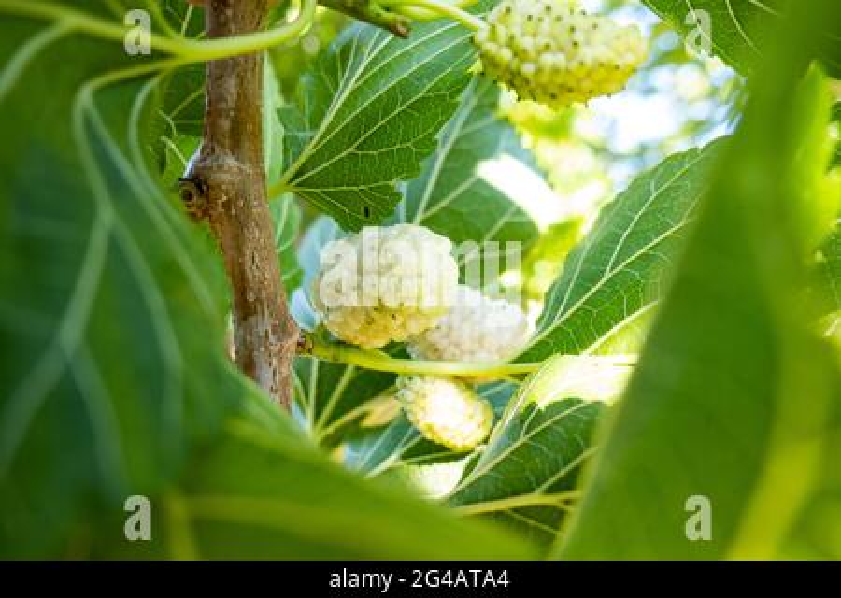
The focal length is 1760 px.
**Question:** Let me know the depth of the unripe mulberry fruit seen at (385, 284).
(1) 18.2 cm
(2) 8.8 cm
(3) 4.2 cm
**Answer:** 1

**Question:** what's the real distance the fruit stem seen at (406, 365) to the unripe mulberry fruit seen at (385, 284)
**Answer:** 1.1 cm

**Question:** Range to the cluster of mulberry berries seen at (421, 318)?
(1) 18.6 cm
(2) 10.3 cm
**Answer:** 1

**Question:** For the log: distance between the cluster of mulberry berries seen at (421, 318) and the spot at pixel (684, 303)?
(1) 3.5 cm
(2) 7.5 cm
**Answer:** 2

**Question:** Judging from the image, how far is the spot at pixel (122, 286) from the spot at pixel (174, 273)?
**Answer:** 0.4 cm

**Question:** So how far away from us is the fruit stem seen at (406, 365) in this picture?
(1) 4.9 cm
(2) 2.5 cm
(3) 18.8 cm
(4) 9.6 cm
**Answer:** 3

